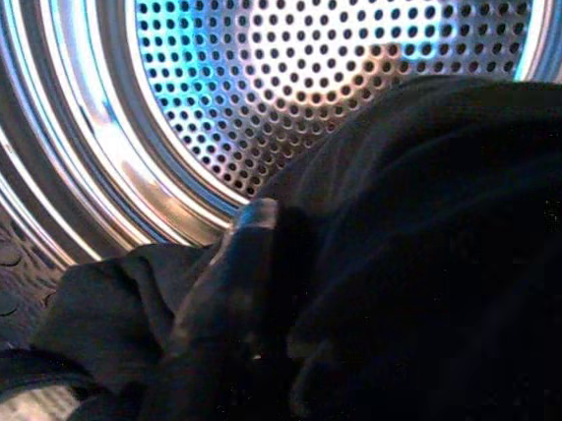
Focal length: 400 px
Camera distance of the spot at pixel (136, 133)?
401 millimeters
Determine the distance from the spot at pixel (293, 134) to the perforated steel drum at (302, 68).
60 millimeters
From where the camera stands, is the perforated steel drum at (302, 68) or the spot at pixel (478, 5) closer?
the spot at pixel (478, 5)
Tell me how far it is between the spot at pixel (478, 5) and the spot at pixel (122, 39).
309 millimeters
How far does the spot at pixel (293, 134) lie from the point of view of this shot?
379 millimeters
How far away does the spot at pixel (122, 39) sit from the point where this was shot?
378 millimeters
